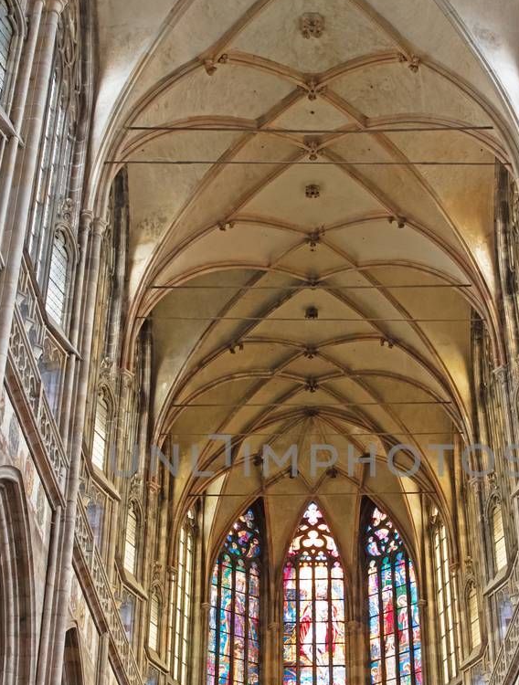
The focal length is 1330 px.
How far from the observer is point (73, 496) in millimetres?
19874

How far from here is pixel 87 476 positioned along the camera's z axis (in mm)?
23553

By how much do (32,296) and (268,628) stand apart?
20210 millimetres

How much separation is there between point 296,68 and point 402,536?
15.8 metres

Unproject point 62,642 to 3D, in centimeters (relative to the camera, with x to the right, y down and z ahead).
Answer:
(-276, 420, 1849)

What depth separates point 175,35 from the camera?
24.4m

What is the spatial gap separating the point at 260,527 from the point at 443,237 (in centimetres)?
1339

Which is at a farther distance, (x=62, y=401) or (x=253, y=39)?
(x=253, y=39)

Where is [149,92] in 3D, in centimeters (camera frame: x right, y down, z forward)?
(-198, -449, 2466)

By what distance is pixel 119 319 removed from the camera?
88.5 feet

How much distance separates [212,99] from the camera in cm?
2610

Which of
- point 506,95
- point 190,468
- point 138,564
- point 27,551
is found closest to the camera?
point 27,551

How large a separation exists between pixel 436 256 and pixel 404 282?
1554mm

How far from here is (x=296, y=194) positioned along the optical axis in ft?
94.1

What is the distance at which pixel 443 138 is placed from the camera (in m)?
26.7

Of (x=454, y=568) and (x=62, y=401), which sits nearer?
(x=62, y=401)

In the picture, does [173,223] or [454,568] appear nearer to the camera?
[173,223]

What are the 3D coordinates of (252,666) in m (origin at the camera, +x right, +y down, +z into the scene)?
(-0.20, 8.95, 36.26)

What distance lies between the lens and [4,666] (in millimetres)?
17114

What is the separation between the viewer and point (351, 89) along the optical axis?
26.3 m

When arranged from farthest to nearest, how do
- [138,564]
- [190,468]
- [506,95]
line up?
1. [190,468]
2. [138,564]
3. [506,95]

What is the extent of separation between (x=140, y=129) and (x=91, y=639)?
936 centimetres

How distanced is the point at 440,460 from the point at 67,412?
1608cm
